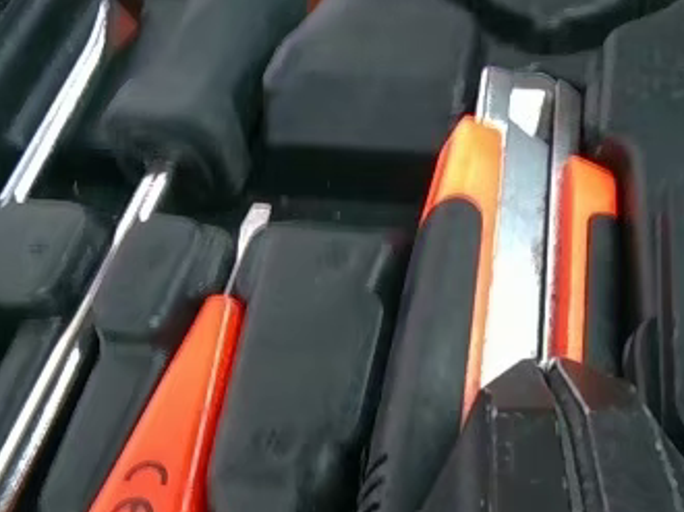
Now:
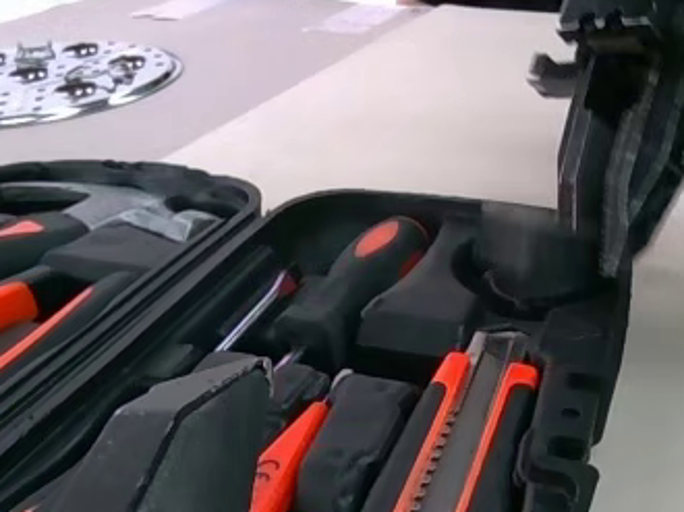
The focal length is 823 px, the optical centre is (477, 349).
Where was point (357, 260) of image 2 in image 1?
out of view
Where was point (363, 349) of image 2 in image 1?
[281, 150]
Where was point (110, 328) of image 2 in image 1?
out of view
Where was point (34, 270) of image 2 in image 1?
out of view
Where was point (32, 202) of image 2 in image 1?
out of view
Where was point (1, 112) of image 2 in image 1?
out of view
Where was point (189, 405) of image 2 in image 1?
on the gripper
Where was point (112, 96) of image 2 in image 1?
out of view
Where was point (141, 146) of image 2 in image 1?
out of view
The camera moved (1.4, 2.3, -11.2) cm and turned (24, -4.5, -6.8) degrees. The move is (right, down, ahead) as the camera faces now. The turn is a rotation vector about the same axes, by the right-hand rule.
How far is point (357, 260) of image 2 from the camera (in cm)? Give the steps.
In image 1: out of view, so can't triangulate
Depth by eye ≈ 28.1 cm
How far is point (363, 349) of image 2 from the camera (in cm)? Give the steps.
In image 1: (281, 150)
Lens distortion: small
With the camera's turn undone = (281, 150) rotated by (-24, 4.5, 6.8) degrees = (355, 482)
Parallax in y = 482 - 349 = 133 px
Pixels from centre = 482 - 349 = 133 px
Depth = (focal length × move down - pixels from centre × move ahead) / parallax = (823 × 2.3 - 133 × (-11.2)) / 133 = (1892.9 - (-1489.6)) / 133 = 3382.5 / 133 = 25.4 cm
